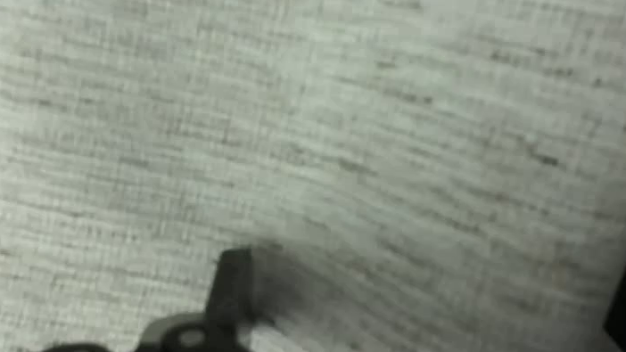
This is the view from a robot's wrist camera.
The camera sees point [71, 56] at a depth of 15.7 centimeters.
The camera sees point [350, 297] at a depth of 14.9 centimeters.
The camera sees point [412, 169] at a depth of 14.1 centimeters.
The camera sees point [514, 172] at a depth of 13.1 centimeters.
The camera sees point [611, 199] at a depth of 12.7 centimeters.
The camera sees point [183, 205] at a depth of 16.2 centimeters.
